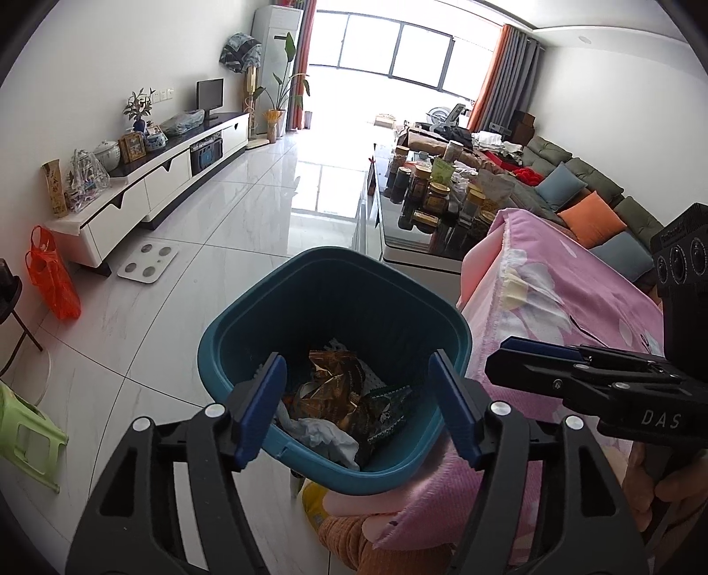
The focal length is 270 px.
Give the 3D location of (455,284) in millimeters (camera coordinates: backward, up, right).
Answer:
(-820, -2, 312)

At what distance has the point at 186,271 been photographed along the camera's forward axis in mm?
1055

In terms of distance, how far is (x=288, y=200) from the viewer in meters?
1.706

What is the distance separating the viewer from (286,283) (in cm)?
24.3

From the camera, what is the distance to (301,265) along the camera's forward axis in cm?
25.4

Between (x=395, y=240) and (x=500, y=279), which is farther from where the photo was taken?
(x=395, y=240)

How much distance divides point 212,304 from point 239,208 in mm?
798

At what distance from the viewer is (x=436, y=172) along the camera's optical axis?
3.394 ft

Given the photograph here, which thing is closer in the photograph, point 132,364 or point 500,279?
point 500,279

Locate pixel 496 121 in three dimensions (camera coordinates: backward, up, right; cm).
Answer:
(-269.0, 208.5, 178.5)

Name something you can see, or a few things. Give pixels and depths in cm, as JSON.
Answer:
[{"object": "coffee table", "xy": [425, 261], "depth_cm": 80.1}, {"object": "white tile floor", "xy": [221, 230], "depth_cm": 133.5}, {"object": "teal bin", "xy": [398, 310], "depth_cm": 25.7}]

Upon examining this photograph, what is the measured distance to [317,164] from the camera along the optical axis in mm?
2297

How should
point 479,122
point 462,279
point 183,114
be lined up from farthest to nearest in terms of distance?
point 479,122
point 183,114
point 462,279

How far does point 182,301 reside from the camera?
0.931m

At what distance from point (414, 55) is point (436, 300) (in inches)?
197.70

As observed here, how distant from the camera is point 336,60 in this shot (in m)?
3.454

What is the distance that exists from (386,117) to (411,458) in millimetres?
4737

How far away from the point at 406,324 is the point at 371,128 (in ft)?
14.580
